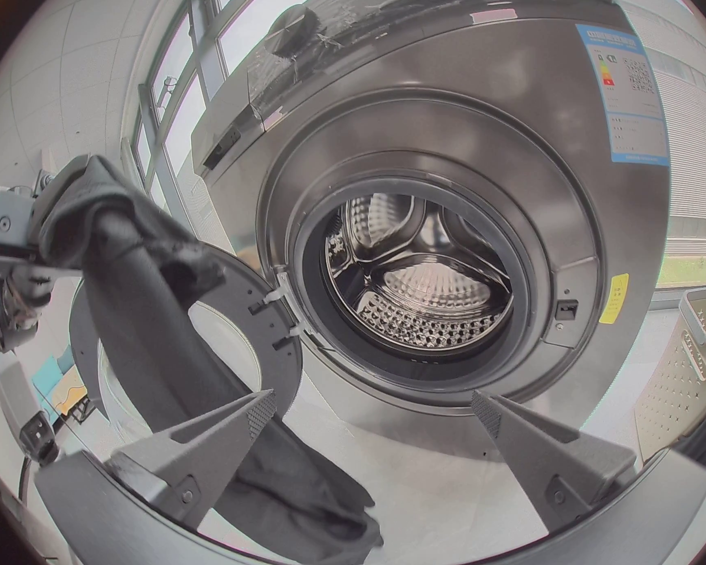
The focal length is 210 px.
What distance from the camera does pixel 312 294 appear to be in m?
0.344

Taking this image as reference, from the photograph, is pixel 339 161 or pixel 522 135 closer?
pixel 522 135

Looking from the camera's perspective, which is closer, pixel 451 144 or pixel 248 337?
pixel 451 144

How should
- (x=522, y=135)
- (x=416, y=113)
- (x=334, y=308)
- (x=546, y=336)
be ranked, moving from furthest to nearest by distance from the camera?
(x=334, y=308) → (x=546, y=336) → (x=416, y=113) → (x=522, y=135)

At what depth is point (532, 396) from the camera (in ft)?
0.674

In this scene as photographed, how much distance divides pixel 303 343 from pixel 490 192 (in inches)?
15.57

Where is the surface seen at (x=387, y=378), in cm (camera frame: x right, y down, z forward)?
(5.9, 16.7, 34.6)

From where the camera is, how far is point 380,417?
446 mm

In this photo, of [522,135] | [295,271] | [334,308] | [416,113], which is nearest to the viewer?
[522,135]

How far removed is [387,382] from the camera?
358 mm

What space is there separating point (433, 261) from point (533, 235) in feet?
1.205

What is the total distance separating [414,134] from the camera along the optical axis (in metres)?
0.150

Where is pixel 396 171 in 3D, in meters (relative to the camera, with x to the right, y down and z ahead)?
(0.038, -0.100, 0.174)

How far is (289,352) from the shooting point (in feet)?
1.188

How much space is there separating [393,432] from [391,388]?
21.9 centimetres

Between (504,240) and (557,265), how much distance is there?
0.188 ft

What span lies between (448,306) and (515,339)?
32.2 cm

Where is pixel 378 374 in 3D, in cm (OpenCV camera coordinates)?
(4.4, 16.3, 35.4)

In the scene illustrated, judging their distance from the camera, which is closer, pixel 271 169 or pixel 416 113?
pixel 416 113

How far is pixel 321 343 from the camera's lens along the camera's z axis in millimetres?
408

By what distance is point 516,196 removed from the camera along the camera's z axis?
0.135 metres

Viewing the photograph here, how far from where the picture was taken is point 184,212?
76.40 inches

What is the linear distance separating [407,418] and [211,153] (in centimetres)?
59.8
